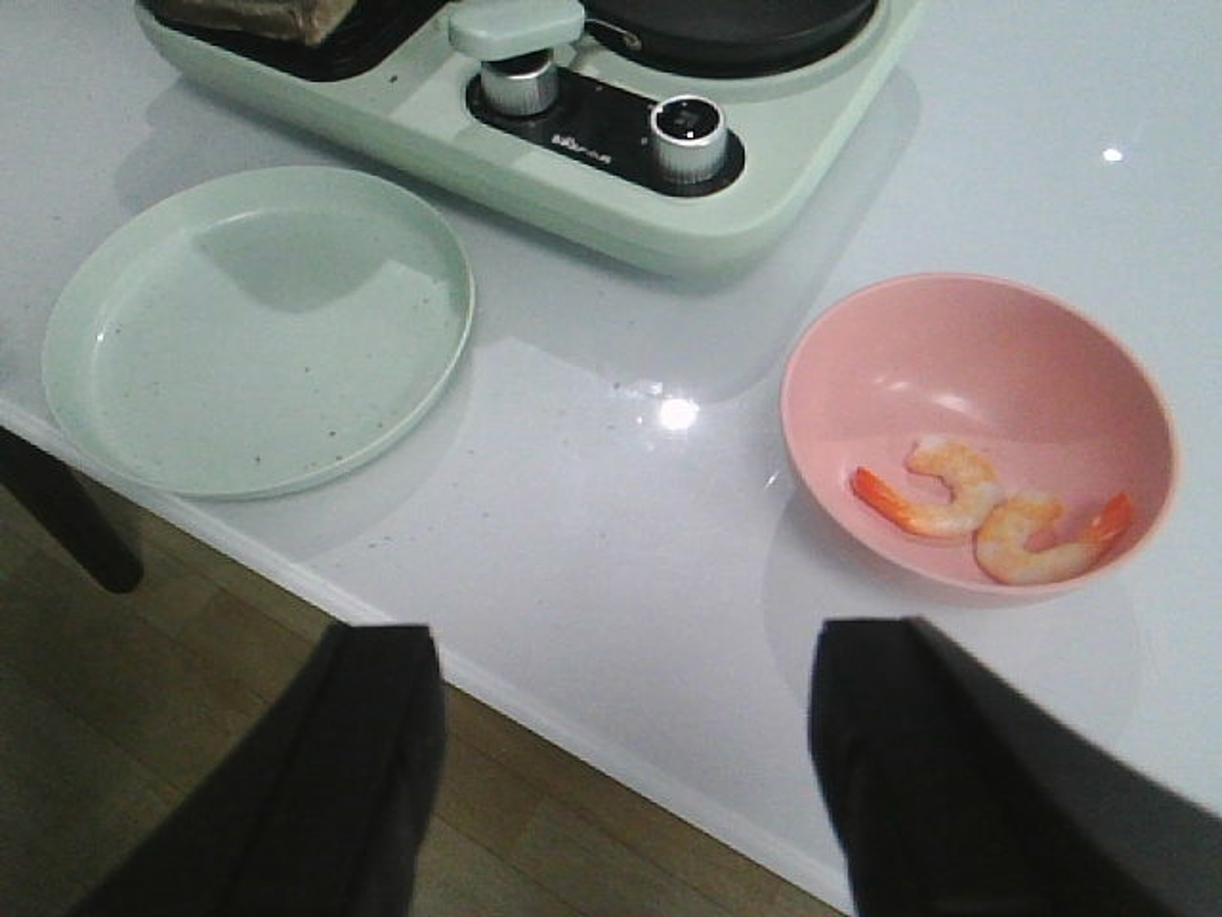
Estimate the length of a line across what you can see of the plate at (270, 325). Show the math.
True span: about 18.3 cm
Opposite edges: (51, 403), (466, 265)
Apparent span = sqrt((466 - 51)^2 + (403 - 265)^2) = 437 px
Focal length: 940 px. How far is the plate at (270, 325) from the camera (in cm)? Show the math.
Distance = focal length * true span / apparent span = 940 * 18.3 / 437 = 39.4 cm
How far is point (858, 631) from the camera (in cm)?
10.7
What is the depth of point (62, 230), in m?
0.477
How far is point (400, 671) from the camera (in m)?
0.099
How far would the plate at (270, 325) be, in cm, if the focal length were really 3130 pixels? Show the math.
Distance = focal length * true span / apparent span = 3130 * 18.3 / 437 = 131.1 cm
